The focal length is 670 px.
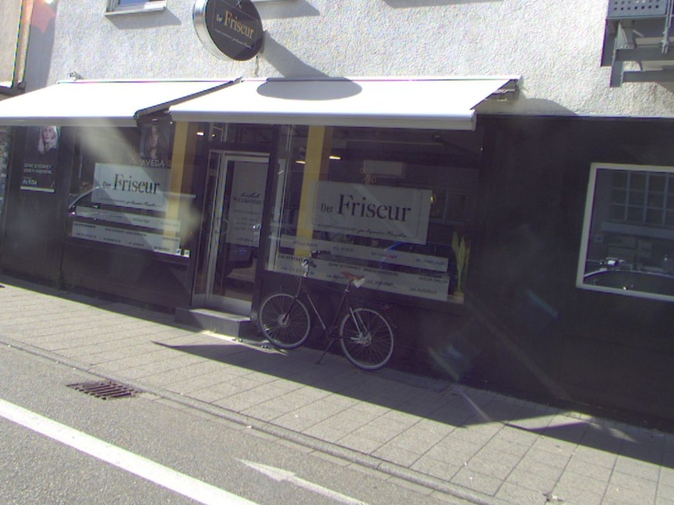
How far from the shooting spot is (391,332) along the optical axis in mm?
7108

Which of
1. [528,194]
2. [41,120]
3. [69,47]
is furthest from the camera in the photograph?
[69,47]

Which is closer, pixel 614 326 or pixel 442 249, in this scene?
pixel 614 326

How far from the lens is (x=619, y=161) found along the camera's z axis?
6801 mm

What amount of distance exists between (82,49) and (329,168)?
15.7 feet

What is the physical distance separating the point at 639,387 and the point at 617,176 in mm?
1936

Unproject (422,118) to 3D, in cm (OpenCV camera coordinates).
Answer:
(74, -115, 606)

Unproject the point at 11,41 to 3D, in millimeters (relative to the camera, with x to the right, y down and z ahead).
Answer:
(-5642, -3529, 10963)

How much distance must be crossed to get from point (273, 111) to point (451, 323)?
2.90m

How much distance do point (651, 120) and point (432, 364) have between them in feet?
10.4

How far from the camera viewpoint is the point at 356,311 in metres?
7.47

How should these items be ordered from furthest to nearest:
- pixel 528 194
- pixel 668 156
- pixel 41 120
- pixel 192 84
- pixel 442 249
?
pixel 442 249 → pixel 192 84 → pixel 41 120 → pixel 528 194 → pixel 668 156

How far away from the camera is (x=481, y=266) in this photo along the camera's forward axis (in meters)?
7.34

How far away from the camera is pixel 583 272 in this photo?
22.9 ft

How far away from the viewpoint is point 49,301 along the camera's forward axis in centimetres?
920

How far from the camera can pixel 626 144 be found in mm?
6751

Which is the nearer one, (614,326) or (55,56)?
(614,326)

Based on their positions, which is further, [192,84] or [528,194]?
[192,84]

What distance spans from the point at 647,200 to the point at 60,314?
693 cm

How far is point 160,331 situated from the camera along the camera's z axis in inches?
323

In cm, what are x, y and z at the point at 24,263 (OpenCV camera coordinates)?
(-512, 18, 1050)

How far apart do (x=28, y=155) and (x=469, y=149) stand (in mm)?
7202

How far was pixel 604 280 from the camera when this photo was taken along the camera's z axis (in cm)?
695
